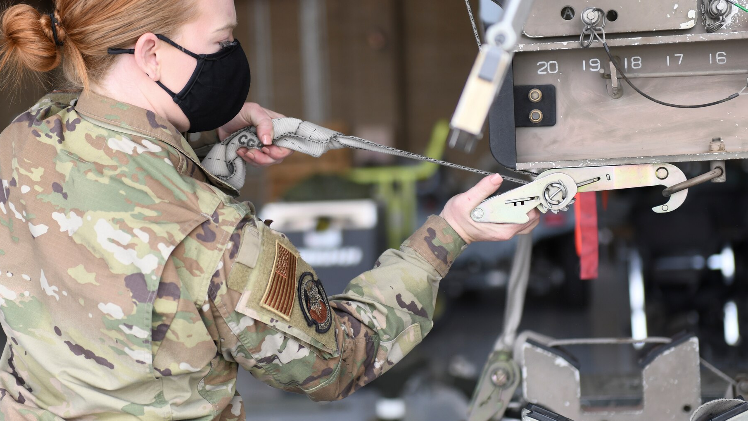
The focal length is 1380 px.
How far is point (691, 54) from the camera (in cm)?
146.3
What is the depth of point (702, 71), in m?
1.464
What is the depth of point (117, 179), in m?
1.355
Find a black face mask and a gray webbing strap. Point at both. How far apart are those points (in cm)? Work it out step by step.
Black face mask: at (210, 86), depth: about 145.1 cm
Gray webbing strap: at (302, 144), depth: about 159.0 cm
Gap in the image plane: about 10.9 cm
Depth gap = 159.0 - 145.1 = 13.9 cm
Straight-line distance = sqrt(gap in the image plane^2 + depth gap^2) = sqrt(10.9^2 + 13.9^2) = 17.7 cm
